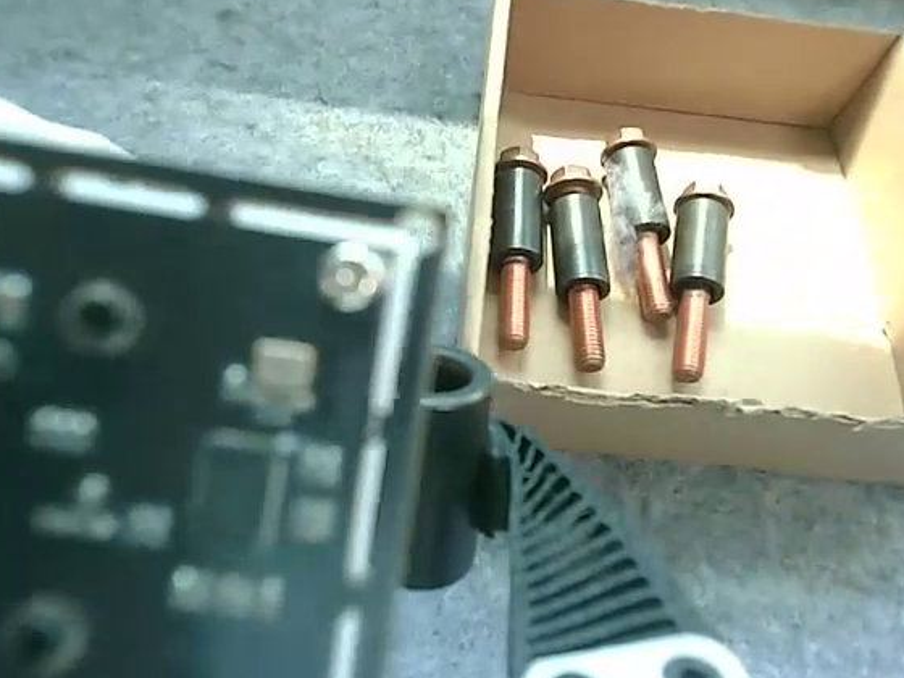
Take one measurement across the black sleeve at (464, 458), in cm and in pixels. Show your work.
True span ≈ 3.6 cm
Endpoints: (452, 583), (475, 357)
Apparent span = √((475 - 452)² + (583 - 357)²) = 227 px
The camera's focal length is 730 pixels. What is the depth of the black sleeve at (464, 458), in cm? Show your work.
Depth = focal length · true span / apparent span = 730 · 3.6 / 227 = 11.6 cm
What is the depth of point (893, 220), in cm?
25.7
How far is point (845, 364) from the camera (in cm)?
24.4
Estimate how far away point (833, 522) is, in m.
0.22
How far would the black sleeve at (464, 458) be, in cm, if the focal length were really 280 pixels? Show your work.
Depth = focal length · true span / apparent span = 280 · 3.6 / 227 = 4.4 cm
